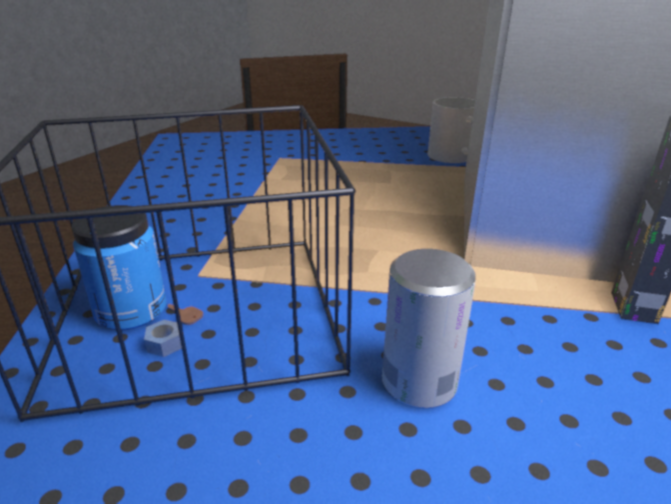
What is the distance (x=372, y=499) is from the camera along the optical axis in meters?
0.362

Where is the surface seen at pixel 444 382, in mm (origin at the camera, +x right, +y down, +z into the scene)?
(89, 106, 420)

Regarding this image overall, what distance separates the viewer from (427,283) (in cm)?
38.0

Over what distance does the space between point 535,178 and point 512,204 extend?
3.7cm

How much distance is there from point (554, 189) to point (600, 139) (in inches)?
2.59

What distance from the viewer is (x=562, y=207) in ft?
1.874

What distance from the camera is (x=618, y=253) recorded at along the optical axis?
1.915 feet

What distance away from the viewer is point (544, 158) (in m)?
0.550

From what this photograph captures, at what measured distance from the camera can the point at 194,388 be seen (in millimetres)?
452

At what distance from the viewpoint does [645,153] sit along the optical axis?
527 mm

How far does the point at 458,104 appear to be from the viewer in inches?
38.33

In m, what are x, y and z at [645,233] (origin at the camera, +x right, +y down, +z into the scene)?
(0.298, -0.018, 0.504)

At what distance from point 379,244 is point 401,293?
0.293 m

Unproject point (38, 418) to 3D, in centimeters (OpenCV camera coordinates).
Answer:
(-24.5, 13.7, 41.4)

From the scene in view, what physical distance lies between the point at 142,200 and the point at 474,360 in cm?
56.9

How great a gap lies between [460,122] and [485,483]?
675 millimetres

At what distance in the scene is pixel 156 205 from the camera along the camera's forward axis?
348 mm

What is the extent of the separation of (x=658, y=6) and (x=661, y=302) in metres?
0.276
